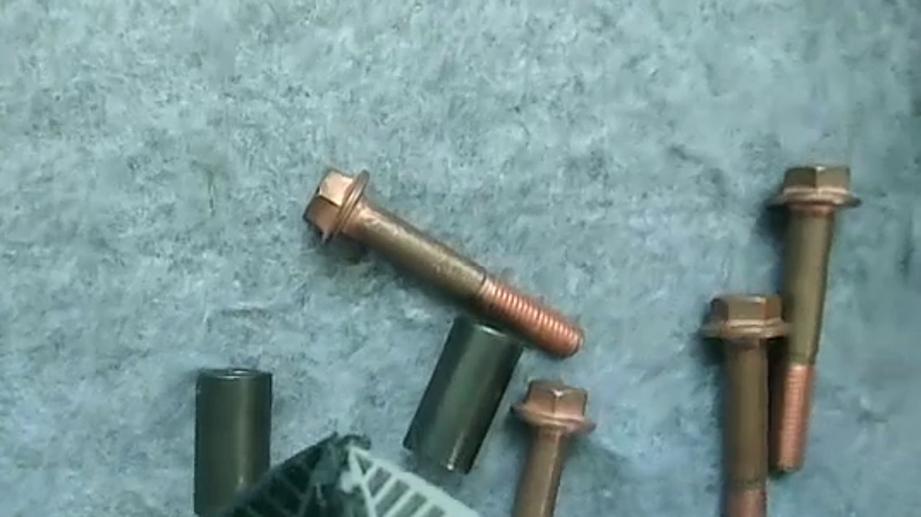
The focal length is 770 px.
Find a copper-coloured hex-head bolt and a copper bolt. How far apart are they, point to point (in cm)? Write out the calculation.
Copper-coloured hex-head bolt: at (339, 210), depth ≈ 18.0 cm
Copper bolt: at (746, 322), depth ≈ 18.8 cm
Difference across the image ≈ 10.1 cm
Depth difference = 18.8 - 18.0 = 0.8 cm
Distance = sqrt(difference across the image^2 + depth difference^2) = sqrt(10.1^2 + 0.8^2) = 10.1 cm
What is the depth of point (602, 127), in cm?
19.9
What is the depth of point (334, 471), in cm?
12.0
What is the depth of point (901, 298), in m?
0.20
